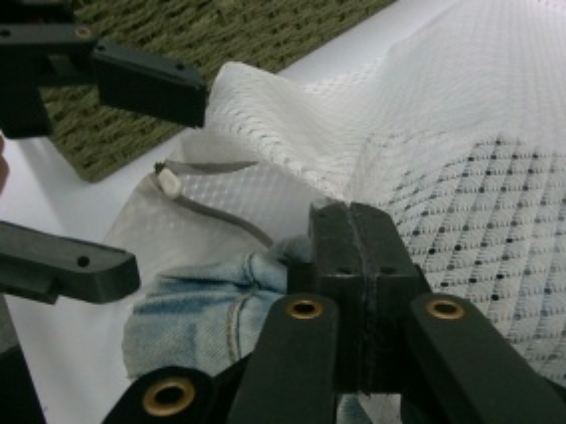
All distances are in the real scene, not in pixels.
* **distance from pixel x=148, y=64 to pixel x=14, y=301:** 210 mm
* **camera-to-pixel x=50, y=365 distance:** 253 mm
* **real distance pixel x=385, y=2 to pixel x=50, y=365:** 384 mm
* **d(pixel x=323, y=295, pixel x=104, y=293):** 73 mm
* **lens-to-pixel x=14, y=301 distance:** 286 mm
* **pixel x=385, y=2 vs pixel x=323, y=295 depth delta:** 310 mm
* **camera range to pixel x=104, y=293:** 125 mm
* **lens-to-pixel x=138, y=6 distance:** 279 mm
